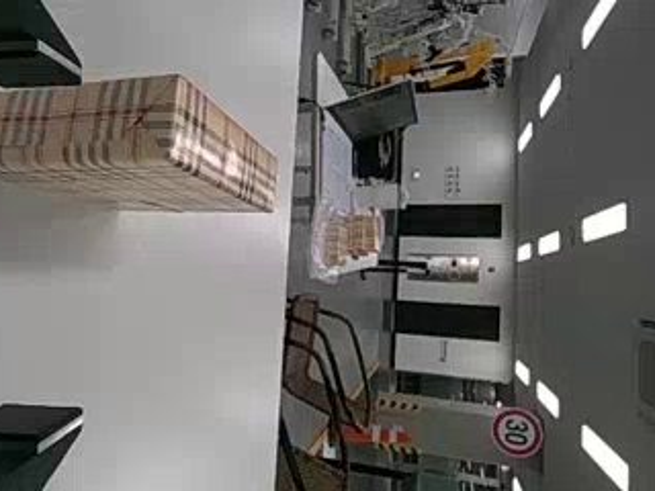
I'd like to know which is nearer the camera: the surface at (170, 277) or the surface at (631, 35).

the surface at (170, 277)

I'd like to know which is nearer the camera: the surface at (555, 416) or the surface at (138, 252).

the surface at (138, 252)

I'd like to know which is nearer the camera: the surface at (207, 107) or the surface at (441, 138).

the surface at (207, 107)

Kindly provide the distance between the surface at (631, 35) and the surface at (207, 107). I need it in meters.

5.68 meters

What depth would a depth sensor at the camera report for the surface at (641, 242) in meters?

4.14 meters

How far is the surface at (441, 138) to the surface at (641, 242) in meters?

5.95 meters

